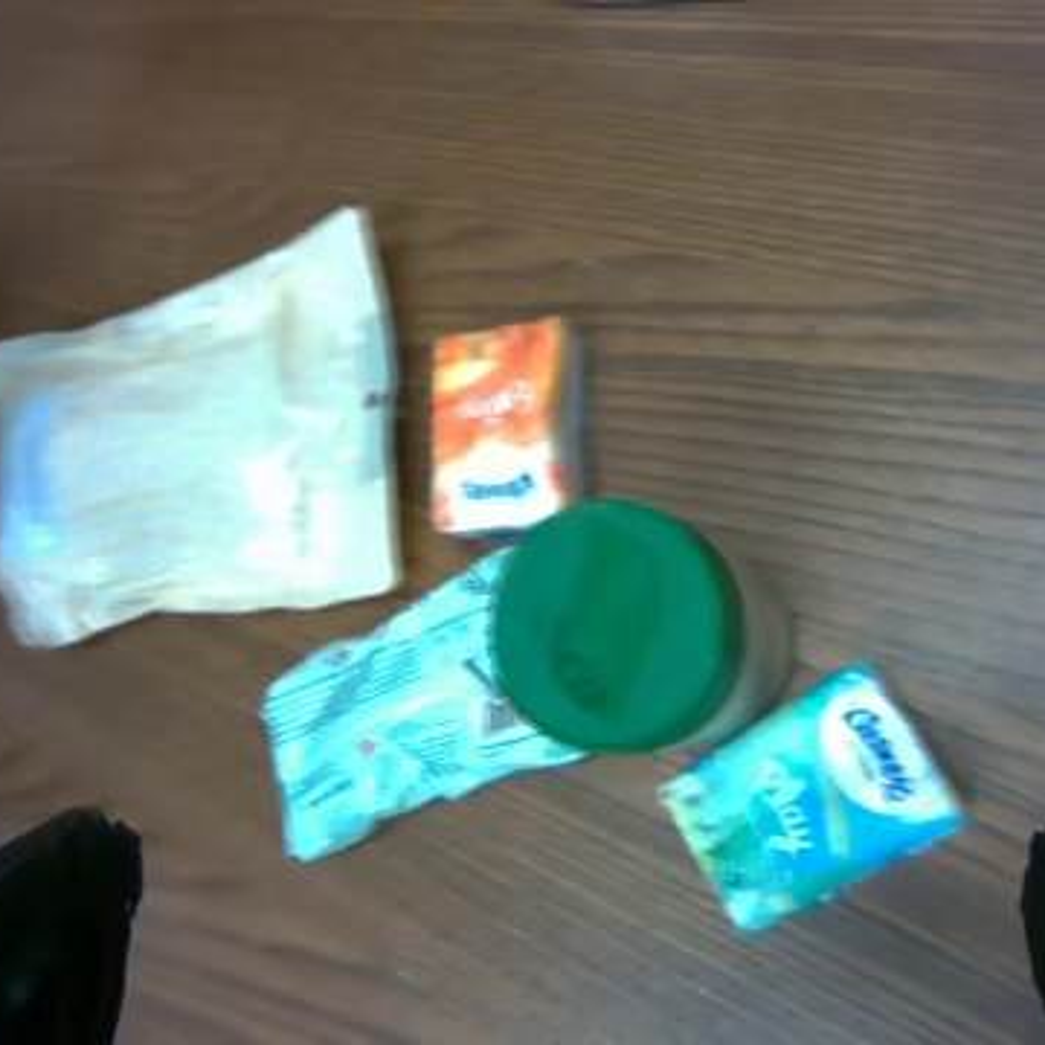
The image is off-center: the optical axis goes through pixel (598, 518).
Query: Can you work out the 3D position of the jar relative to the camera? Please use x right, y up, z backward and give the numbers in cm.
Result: (1.0, -2.7, -24.0)
